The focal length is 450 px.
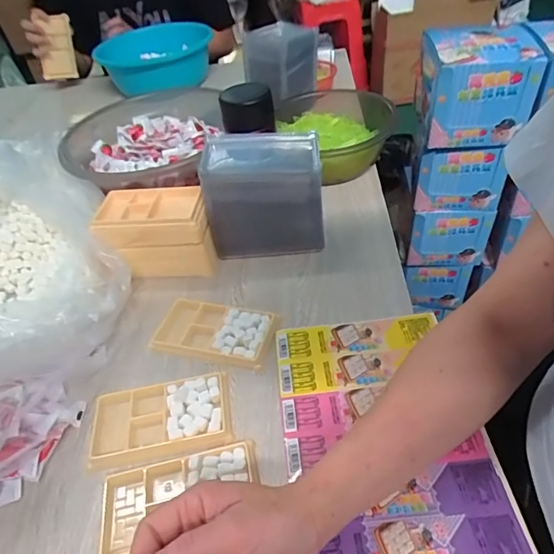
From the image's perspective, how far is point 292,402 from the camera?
0.431 metres

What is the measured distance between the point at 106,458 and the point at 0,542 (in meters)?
0.101

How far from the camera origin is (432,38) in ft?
2.365

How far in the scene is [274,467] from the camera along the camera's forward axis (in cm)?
38.8

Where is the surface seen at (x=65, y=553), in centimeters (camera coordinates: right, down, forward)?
(-17.2, 22.4, 36.2)

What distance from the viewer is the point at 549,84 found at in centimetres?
66.7

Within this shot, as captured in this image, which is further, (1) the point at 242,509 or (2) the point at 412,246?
(2) the point at 412,246

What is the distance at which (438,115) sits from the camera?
27.67 inches

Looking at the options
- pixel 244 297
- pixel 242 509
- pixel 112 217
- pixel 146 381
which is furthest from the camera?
pixel 112 217

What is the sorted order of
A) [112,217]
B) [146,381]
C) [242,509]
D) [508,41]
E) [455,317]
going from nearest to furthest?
1. [242,509]
2. [455,317]
3. [146,381]
4. [112,217]
5. [508,41]

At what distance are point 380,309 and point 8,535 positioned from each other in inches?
16.27

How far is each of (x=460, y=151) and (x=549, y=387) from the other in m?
0.478

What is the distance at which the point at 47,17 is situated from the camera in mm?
1106

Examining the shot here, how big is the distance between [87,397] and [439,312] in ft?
2.581

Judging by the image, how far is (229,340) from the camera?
1.603ft

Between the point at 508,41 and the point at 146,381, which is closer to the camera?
the point at 146,381

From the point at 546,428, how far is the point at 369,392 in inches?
5.78

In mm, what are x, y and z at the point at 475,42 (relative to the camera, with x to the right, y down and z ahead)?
(310, -366, 696)

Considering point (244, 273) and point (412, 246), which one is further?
point (412, 246)

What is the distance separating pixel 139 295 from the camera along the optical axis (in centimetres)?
57.9

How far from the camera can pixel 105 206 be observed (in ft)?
1.968

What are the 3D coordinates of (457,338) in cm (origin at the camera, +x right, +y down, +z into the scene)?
(14.1, 4.8, 34.8)

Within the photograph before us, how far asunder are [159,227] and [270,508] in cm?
36.0
